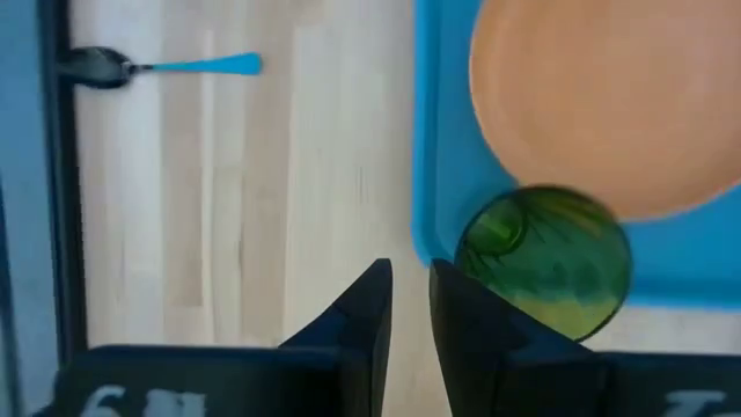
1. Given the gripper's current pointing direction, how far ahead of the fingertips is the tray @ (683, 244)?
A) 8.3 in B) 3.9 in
A) 8.3 in
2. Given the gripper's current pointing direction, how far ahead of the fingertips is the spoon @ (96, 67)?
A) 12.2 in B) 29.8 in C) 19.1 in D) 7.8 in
A) 12.2 in
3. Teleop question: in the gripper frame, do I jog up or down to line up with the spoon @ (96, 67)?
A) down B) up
B) up
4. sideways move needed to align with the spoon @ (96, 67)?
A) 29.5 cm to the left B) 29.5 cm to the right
A) 29.5 cm to the left
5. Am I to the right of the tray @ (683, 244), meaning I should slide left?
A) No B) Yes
A) No
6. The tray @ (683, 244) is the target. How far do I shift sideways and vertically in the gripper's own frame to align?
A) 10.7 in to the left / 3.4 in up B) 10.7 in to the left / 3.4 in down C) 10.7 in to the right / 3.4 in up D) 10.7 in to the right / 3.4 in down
D) 10.7 in to the right / 3.4 in down
